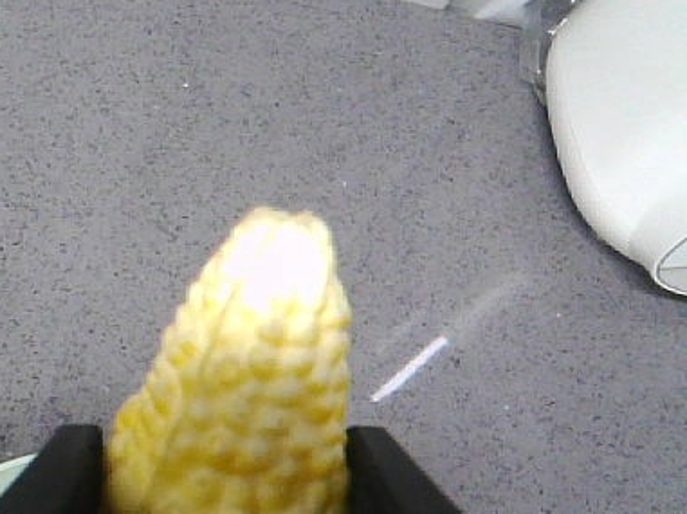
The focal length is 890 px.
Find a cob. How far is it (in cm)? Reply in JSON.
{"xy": [222, 509], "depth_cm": 10.1}
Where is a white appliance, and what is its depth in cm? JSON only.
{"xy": [677, 67], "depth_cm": 48.8}
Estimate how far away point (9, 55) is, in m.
0.516
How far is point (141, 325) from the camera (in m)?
0.464
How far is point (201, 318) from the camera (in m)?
0.105
